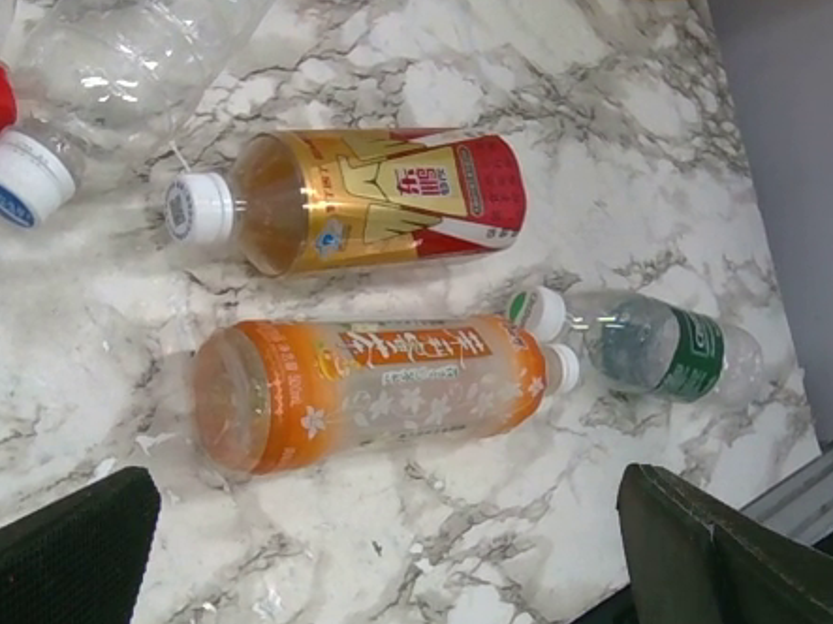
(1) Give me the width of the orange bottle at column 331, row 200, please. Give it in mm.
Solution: Something like 61 mm.
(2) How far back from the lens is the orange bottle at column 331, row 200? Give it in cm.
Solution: Approximately 34.9 cm.
